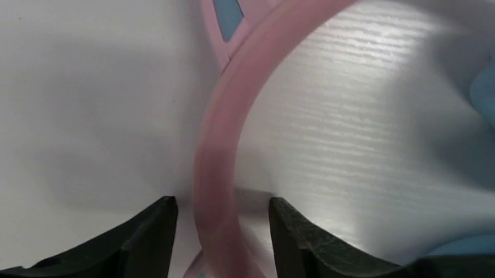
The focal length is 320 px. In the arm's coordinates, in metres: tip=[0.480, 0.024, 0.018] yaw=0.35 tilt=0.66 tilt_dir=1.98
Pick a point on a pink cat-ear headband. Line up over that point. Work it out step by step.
Pink cat-ear headband: at (261, 10)
Going straight down, the gripper lands at: (221, 202)
Gap right in the image ~ 0.016 m
Gap up in the image ~ 0.076 m
Image right, in the arm's axes = (cos(yaw), sin(yaw)) = (cos(0.35), sin(0.35)) = (0.939, 0.343)
Image up, in the arm's axes = (-sin(yaw), cos(yaw)) = (-0.343, 0.939)
Move = gap right * image right + gap up * image up = 0.016 * (0.939, 0.343) + 0.076 * (-0.343, 0.939) = (-0.011, 0.077) m
Goal = tip + move = (0.480, 0.024) + (-0.011, 0.077) = (0.469, 0.101) m
Length of the move = sqrt((-0.011)**2 + 0.077**2) = 0.078 m
Lined up before moving (within 0.02 m)? 0.078 >= 0.02, so no
